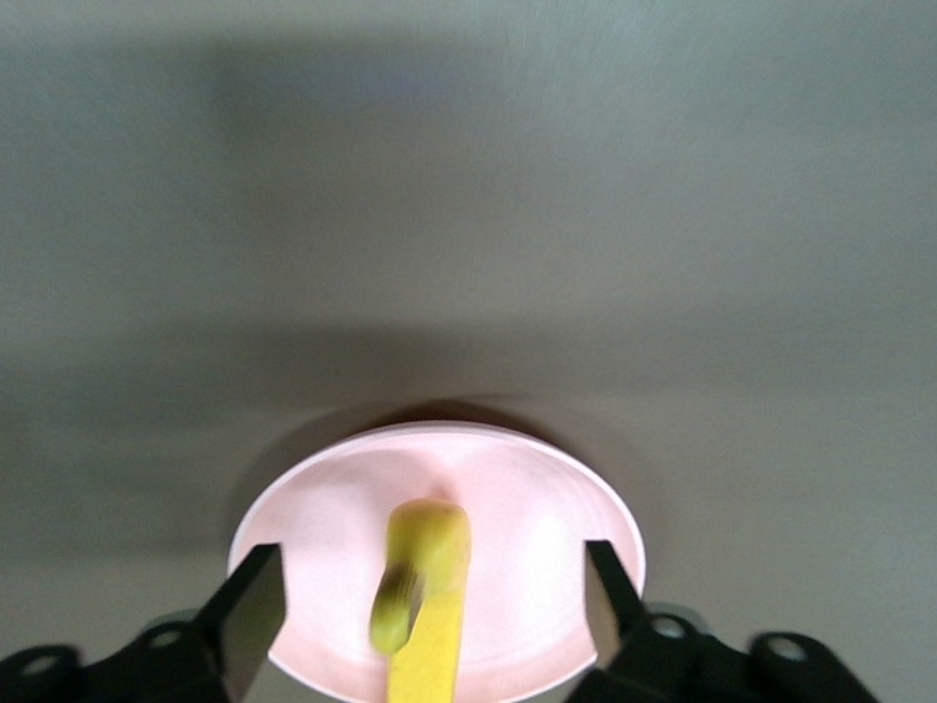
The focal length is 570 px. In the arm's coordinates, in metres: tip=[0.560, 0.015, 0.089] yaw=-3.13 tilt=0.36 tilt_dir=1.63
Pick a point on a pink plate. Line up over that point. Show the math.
Pink plate: at (535, 504)
Where the gripper would land: (440, 393)
Offset right in the image: about 0.042 m
Offset up in the image: about -0.057 m
Image right, in the arm's axes = (cos(yaw), sin(yaw)) = (cos(-3.13), sin(-3.13)) = (-1.000, -0.012)
Image up, in the arm's axes = (-sin(yaw), cos(yaw)) = (0.012, -1.000)
Move = offset right * image right + offset up * image up = 0.042 * (-1.000, -0.012) + (-0.057) * (0.012, -1.000) = (-0.043, 0.056) m
Target = tip + move = (0.560, 0.015) + (-0.043, 0.056) = (0.517, 0.071) m
Distance to move = sqrt((-0.043)^2 + 0.056^2) = 0.071 m
Lined up before moving (within 0.02 m)? 0.071 >= 0.02, so no
